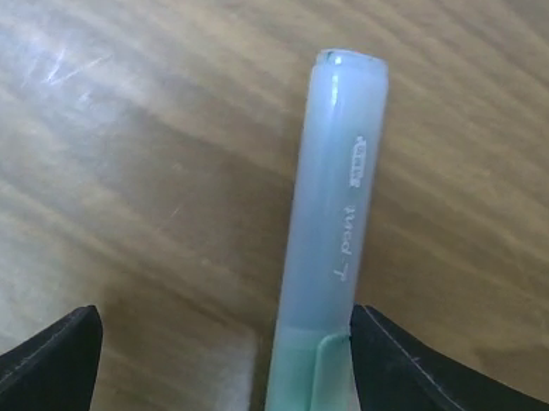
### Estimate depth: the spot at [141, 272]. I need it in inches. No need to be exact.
The spot at [141, 272] is at a depth of 6 in.

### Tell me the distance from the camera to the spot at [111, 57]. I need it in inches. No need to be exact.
The camera depth at the spot at [111, 57] is 6 in.

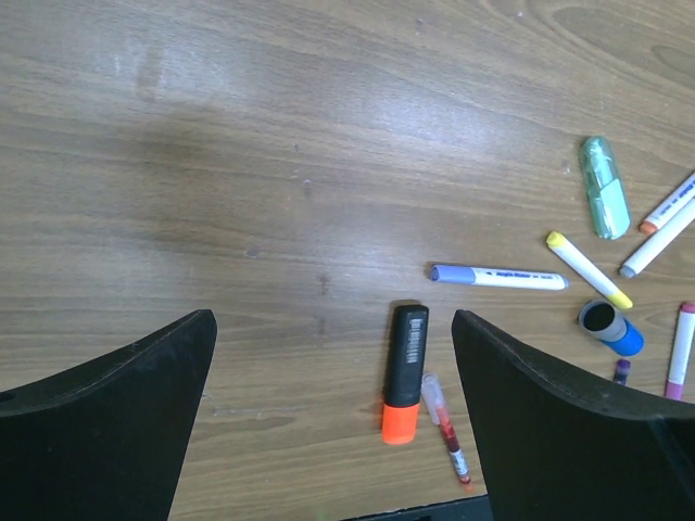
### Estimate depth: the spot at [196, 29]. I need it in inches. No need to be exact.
The spot at [196, 29] is at a depth of 8 in.

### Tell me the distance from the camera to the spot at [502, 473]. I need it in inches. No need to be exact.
The camera depth at the spot at [502, 473] is 4 in.

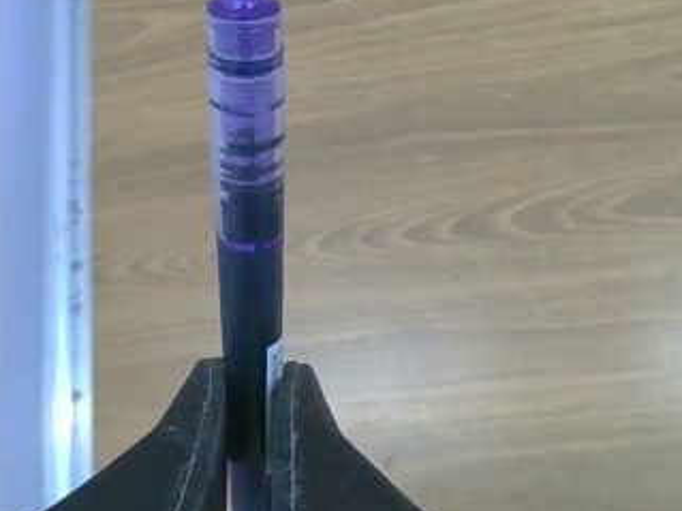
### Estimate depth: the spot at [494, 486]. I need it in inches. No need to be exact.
The spot at [494, 486] is at a depth of 18 in.

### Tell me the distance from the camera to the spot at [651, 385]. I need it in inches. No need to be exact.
The camera depth at the spot at [651, 385] is 18 in.

